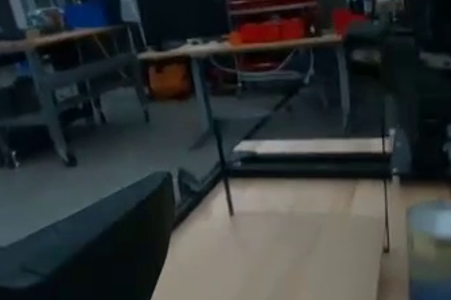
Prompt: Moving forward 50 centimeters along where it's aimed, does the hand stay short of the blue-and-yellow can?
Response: no

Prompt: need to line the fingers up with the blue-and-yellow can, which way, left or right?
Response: right

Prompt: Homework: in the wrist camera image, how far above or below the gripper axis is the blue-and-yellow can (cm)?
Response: down 19.9

